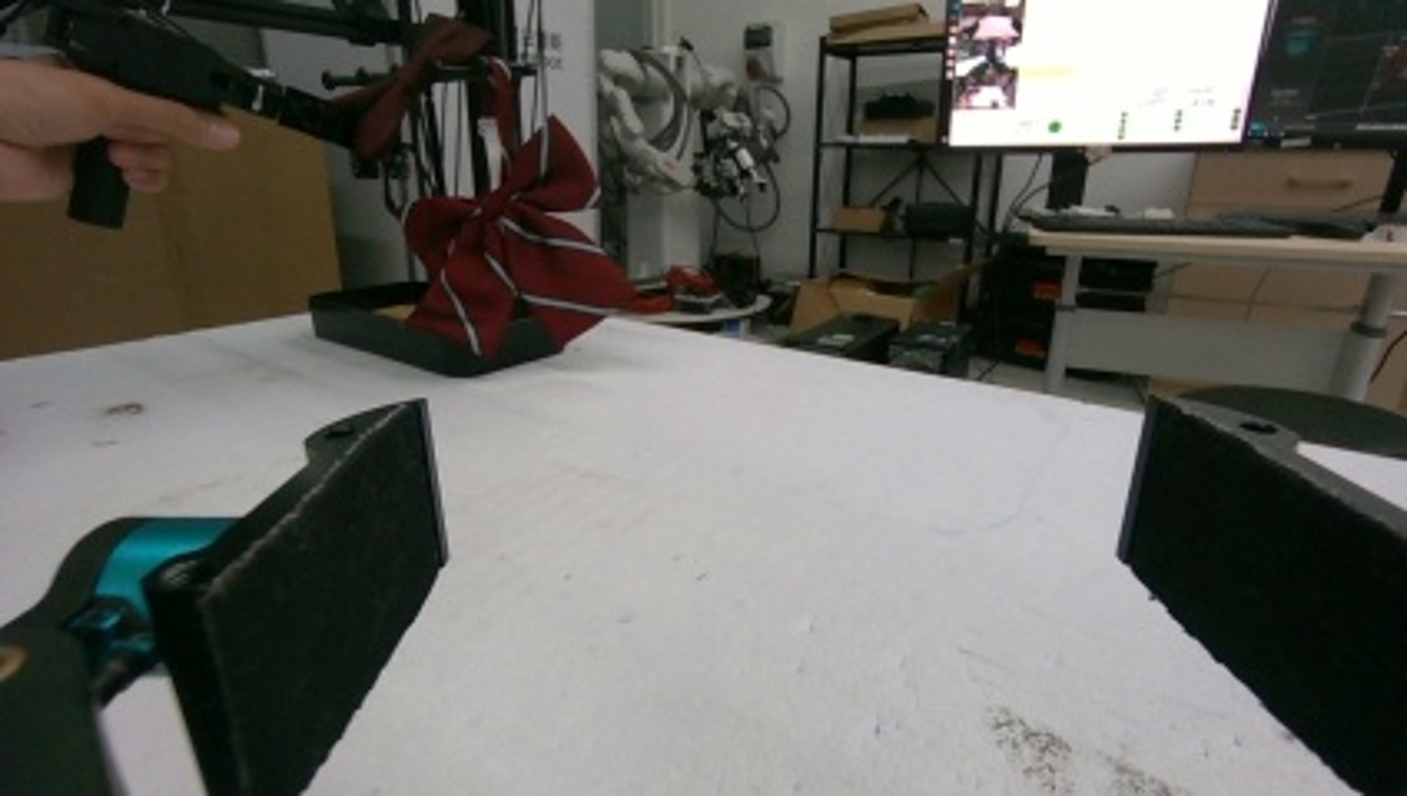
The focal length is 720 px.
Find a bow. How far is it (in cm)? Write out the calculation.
Location: (506, 257)
Edges: (471, 199), (565, 344)
Span in the image = sqrt((565 - 471)**2 + (344 - 199)**2) = 173 px
Real span ~ 10.6 cm
Depth = focal length * real span / span in the image = 720 * 10.6 / 173 = 44.1 cm
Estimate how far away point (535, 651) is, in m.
0.209
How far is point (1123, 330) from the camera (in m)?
1.721
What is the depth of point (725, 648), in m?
0.211
